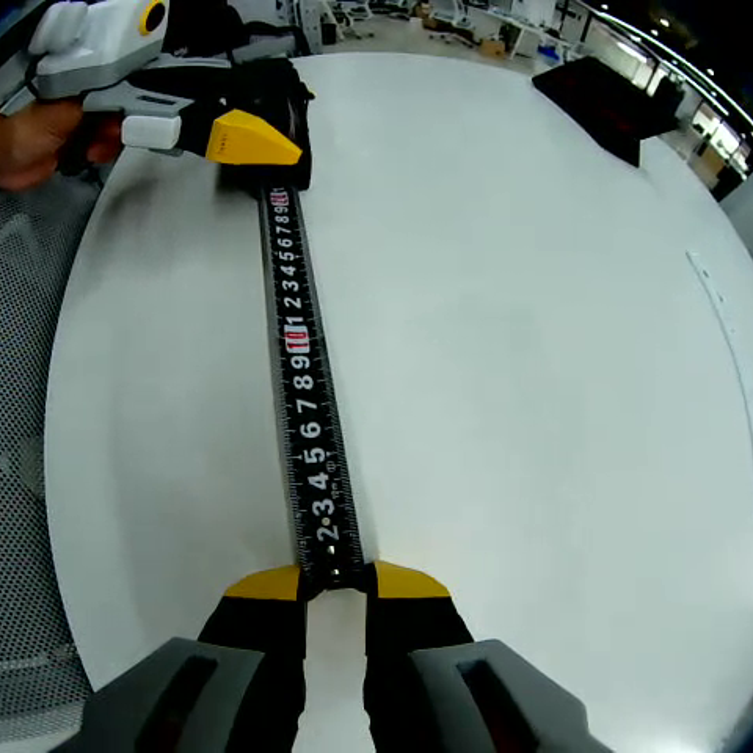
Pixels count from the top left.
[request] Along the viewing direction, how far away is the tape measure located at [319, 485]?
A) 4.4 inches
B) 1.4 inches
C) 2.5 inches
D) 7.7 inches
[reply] A) 4.4 inches
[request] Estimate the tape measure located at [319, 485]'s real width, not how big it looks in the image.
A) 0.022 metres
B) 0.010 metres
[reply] A) 0.022 metres
